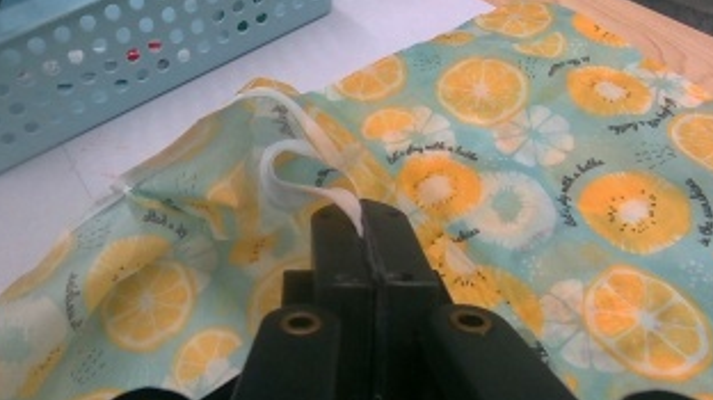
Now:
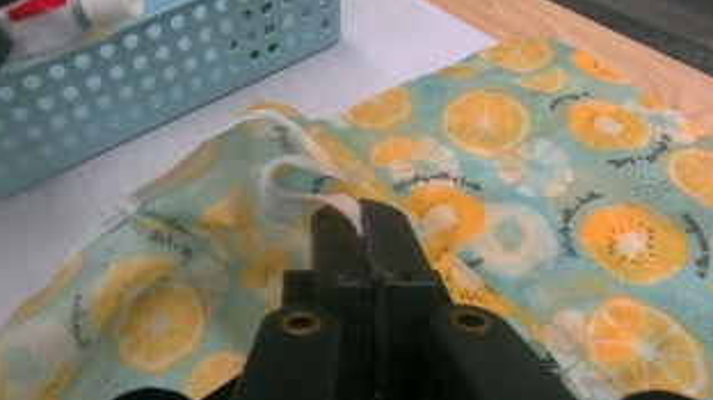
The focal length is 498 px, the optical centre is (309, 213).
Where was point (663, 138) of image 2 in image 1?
[666, 102]
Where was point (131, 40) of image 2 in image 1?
[112, 10]
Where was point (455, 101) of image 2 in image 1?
[451, 69]
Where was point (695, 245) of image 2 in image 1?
[699, 212]
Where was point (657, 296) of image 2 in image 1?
[658, 264]
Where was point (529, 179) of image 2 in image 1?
[526, 147]
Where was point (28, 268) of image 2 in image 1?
[15, 248]
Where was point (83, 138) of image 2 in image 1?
[68, 115]
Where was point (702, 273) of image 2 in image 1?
[706, 240]
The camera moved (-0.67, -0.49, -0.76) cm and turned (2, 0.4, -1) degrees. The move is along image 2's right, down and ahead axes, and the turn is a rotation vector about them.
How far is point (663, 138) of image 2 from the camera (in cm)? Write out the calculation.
In image 1: (666, 102)
Lens distortion: small
Corrected for the turn = (666, 102) rotated by (-2, -0.4, 1) degrees = (660, 127)
Parallax in y = 127 − 138 = -11 px
Pixels from centre = 127 − 213 = -86 px
Depth = (focal length × move down − pixels from centre × move ahead) ÷ parallax = (498 × (-0.49) − (-86) × (-0.76)) ÷ (-11) = (-244.02 − 65.36) ÷ (-11) = -309.38 ÷ (-11) = 28.1 cm
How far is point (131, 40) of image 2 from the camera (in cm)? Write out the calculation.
In image 1: (112, 10)
Lens distortion: small
Corrected for the turn = (112, 10) rotated by (-2, -0.4, 1) degrees = (114, 26)
Parallax in x = 114 − 131 = -17 px
Pixels from centre = 114 − 309 = -195 px
Depth = (focal length × move right − pixels from centre × move ahead) ÷ parallax = (498 × (-0.67) − (-195) × (-0.76)) ÷ (-17) = (-333.66 − 148.2) ÷ (-17) = -481.86 ÷ (-17) = 28.3 cm
